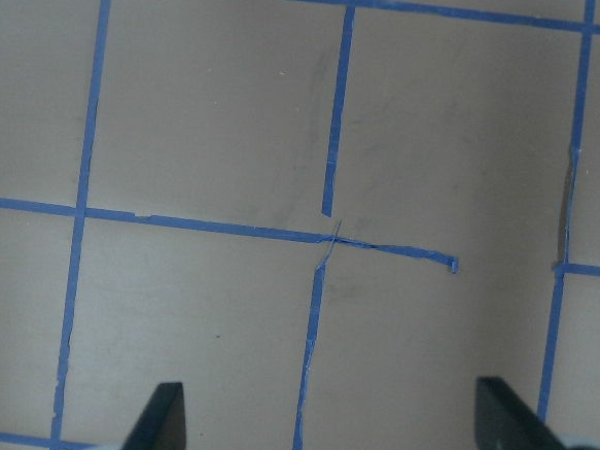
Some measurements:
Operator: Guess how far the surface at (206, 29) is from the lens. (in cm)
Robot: 46.4
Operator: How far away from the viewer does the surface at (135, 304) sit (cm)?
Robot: 47.1
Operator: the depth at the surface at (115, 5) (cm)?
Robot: 46.3
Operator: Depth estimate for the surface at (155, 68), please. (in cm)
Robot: 46.5
